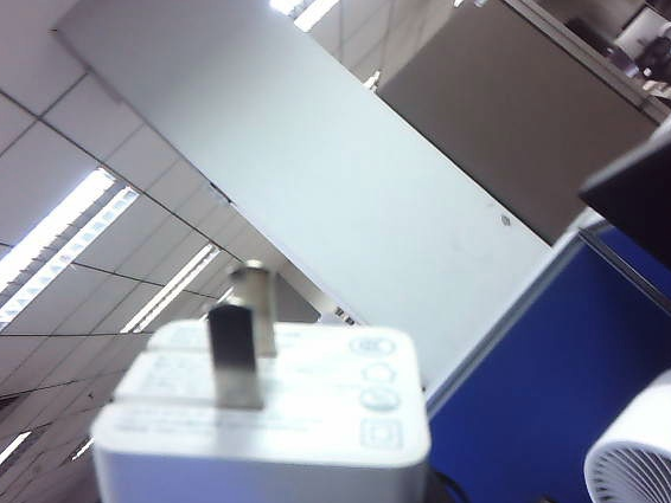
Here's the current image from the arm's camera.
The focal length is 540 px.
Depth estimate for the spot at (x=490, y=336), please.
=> I'd estimate 67.4 centimeters.
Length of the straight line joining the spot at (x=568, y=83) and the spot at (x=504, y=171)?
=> I get 39.8 centimeters.
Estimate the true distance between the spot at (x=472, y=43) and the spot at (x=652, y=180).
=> It's about 205.6 centimeters.
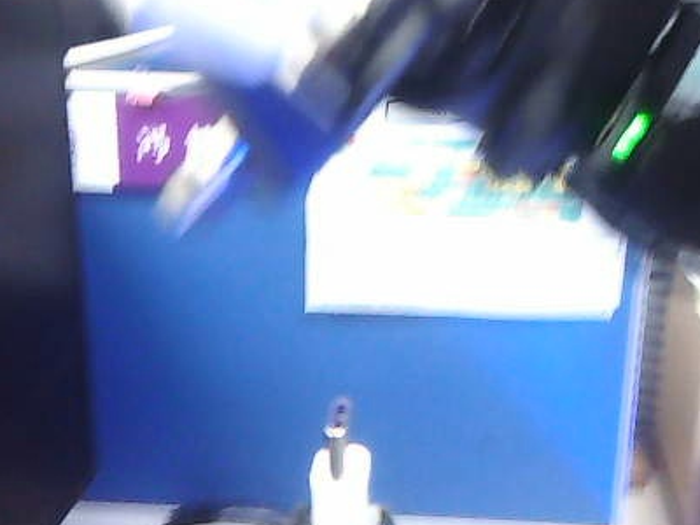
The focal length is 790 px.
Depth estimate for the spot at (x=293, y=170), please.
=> I'd estimate 17.8 centimeters.
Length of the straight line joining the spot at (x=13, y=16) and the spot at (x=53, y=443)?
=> I get 27.2 centimeters.
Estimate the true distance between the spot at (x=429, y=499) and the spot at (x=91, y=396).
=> It's about 38.6 centimeters.
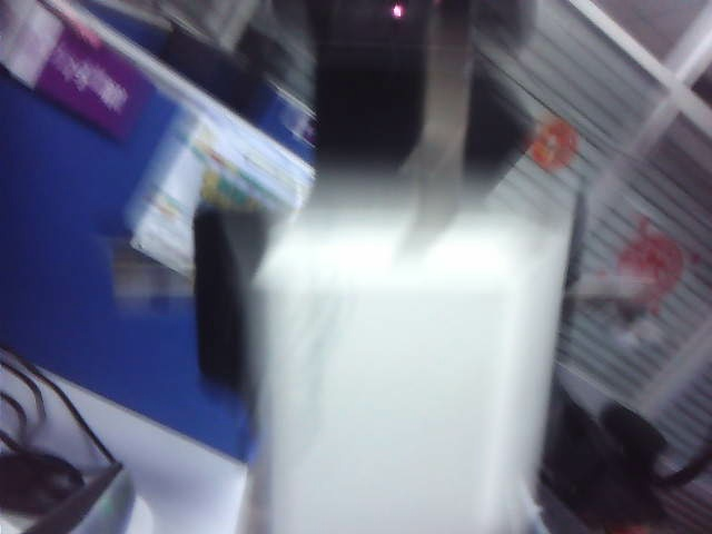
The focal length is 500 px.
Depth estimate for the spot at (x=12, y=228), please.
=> I'd estimate 65.6 centimeters.
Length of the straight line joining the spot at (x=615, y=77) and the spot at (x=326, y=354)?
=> I get 181.2 centimeters.
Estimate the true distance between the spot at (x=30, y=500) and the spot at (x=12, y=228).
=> It's about 34.8 centimeters.
